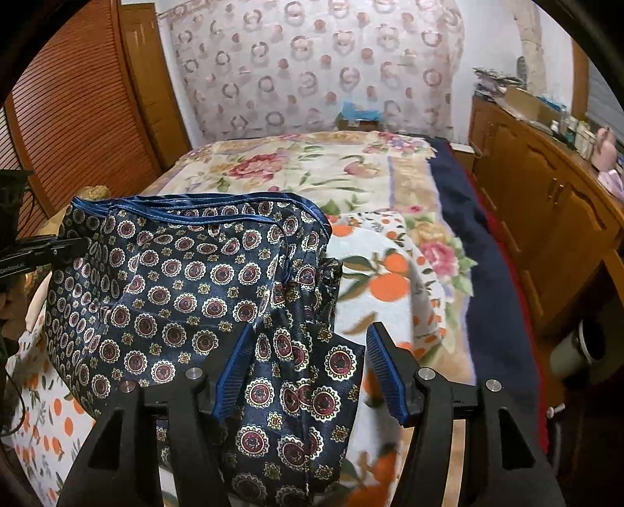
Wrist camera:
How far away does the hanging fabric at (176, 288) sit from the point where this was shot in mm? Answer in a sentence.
The depth at the hanging fabric at (176, 288) is 150 mm.
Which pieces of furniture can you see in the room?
A bed and a wooden cabinet
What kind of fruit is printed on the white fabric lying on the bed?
Oranges
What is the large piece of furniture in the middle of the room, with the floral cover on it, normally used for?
Sleeping or resting
